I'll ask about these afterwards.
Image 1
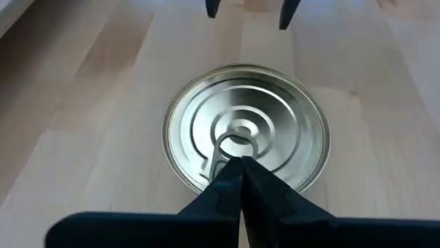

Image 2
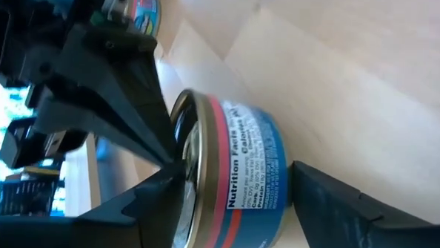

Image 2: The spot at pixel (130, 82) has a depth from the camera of 13.0 cm.
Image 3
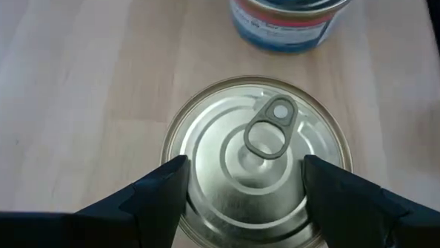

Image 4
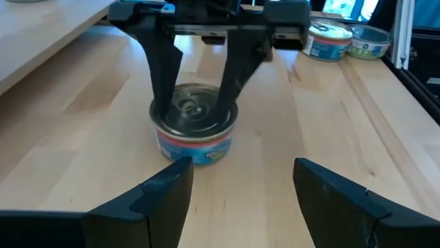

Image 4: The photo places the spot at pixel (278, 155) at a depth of 25.1 cm.
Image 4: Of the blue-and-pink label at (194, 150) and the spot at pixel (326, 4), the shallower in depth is the blue-and-pink label at (194, 150).
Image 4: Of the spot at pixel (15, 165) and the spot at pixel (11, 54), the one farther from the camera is the spot at pixel (11, 54).
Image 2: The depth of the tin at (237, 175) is 9.7 cm.
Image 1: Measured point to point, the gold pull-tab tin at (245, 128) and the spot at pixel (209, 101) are 2.4 cm apart.
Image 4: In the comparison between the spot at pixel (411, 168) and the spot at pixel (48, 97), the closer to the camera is the spot at pixel (411, 168).
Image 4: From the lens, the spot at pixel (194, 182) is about 21.9 cm away.
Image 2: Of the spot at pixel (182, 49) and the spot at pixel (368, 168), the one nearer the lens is the spot at pixel (368, 168).
